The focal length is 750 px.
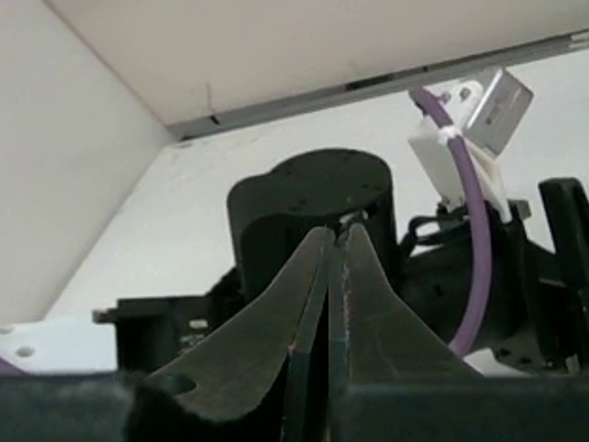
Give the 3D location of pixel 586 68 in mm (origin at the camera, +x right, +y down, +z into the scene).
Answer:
(270, -140, 659)

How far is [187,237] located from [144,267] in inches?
2.35

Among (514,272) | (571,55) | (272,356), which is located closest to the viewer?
(272,356)

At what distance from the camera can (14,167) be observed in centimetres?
93.9

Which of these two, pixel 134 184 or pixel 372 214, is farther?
pixel 134 184

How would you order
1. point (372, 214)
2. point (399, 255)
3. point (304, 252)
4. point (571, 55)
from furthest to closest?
point (571, 55), point (399, 255), point (372, 214), point (304, 252)

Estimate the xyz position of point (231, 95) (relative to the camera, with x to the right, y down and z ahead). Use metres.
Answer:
(-0.084, -0.170, 1.007)

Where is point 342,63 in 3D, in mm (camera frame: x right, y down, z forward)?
(58, -190, 886)

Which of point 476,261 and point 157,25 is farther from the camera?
point 157,25

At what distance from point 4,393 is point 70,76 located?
3.367 ft

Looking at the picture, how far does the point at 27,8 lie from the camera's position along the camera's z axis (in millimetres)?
963

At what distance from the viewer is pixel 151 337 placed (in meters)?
0.34

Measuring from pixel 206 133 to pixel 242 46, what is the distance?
0.598 feet

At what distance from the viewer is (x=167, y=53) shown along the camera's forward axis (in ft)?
3.24

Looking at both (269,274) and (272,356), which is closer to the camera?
(272,356)

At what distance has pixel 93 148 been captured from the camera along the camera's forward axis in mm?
1022

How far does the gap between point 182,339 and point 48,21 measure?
76.5cm

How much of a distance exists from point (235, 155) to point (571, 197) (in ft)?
2.13

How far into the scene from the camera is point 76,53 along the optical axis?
3.317 ft

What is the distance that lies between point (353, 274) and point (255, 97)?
0.90 m

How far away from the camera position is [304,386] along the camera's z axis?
7.8cm

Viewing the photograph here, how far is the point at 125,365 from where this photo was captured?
0.33 m

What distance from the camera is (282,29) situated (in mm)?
880
